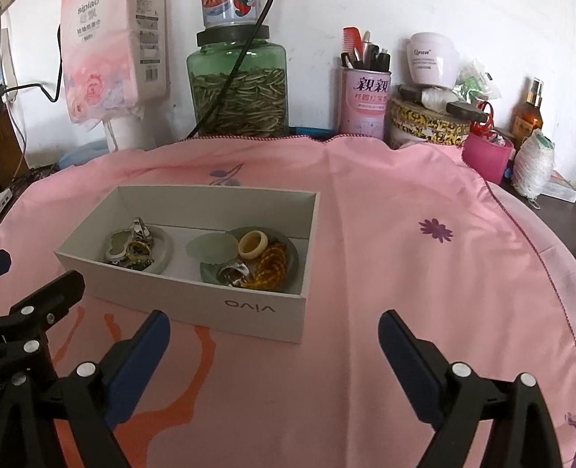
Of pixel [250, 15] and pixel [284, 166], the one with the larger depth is pixel [284, 166].
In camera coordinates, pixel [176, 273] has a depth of 7.6 in.
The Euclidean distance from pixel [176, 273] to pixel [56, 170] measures 15.8 in.
